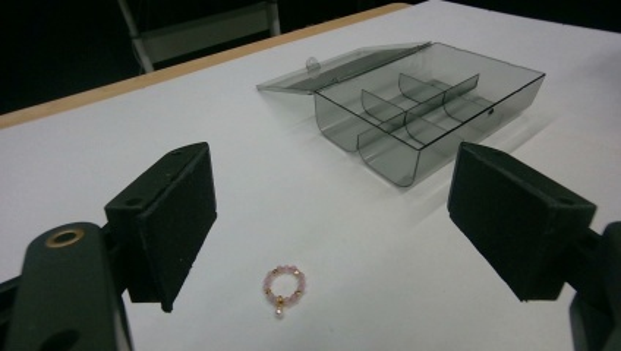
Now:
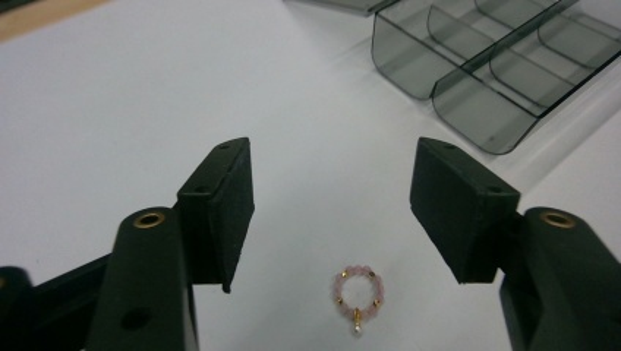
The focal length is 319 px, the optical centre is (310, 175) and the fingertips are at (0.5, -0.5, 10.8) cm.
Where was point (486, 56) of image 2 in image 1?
[400, 120]
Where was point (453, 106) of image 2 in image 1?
[376, 156]
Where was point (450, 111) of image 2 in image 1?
[374, 159]
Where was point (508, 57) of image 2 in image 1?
[422, 124]
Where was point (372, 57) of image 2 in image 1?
[318, 125]
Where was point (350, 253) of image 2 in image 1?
[282, 258]
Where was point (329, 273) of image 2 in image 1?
[263, 272]
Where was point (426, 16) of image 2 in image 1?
[360, 98]
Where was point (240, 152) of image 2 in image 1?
[193, 159]
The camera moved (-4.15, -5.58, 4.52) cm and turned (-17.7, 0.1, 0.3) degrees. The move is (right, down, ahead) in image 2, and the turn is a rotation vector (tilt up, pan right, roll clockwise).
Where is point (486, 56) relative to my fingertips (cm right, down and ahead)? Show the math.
Same point in image 1: (400, 120)
Lens distortion: small
Without the rotation = (400, 120) rotated by (17.7, -0.1, -0.3) degrees = (409, 9)
Disparity in x = 409 - 486 = -77 px
Pixels from centre = 409 - 310 = 99 px
Depth = (focal length · move right - pixels from centre · move ahead) / disparity = (319 · (-4.15) - 99 · 4.52) / (-77) = (-1323.85 - 447.48) / (-77) = -1771.33 / (-77) = 23.0 cm
Right of the camera ≈ 12.8 cm
Down from the camera ≈ -8.7 cm
Offset = (right, down, depth) - fingertips = (12.8, -8.7, 23.0) - (0.5, -0.5, 10.8) = (12.3, -8.2, 12.2) cm
Between the fingers? no
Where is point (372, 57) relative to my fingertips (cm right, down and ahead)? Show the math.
Same point in image 1: (318, 125)
Lens distortion: small
Without the rotation = (318, 125) rotated by (17.7, -0.1, -0.3) degrees = (318, 15)
Disparity in x = 318 - 372 = -54 px
Pixels from centre = 318 - 310 = 8 px
Depth = (focal length · move right - pixels from centre · move ahead) / disparity = (319 · (-4.15) - 8 · 4.52) / (-54) = (-1323.85 - 36.16) / (-54) = -1360.01 / (-54) = 25.2 cm
Right of the camera = (x - centre x) · depth / focal length = (372 - 310) · 25.2 / 319 = 4.9 cm
Down from the camera = (y - centre y) · depth / focal length = (57 - 175) · 25.2 / 319 = -9.3 cm
Offset = (right, down, depth) - fingertips = (4.9, -9.3, 25.2) - (0.5, -0.5, 10.8) = (4.4, -8.8, 14.4) cm
Between the fingers? no
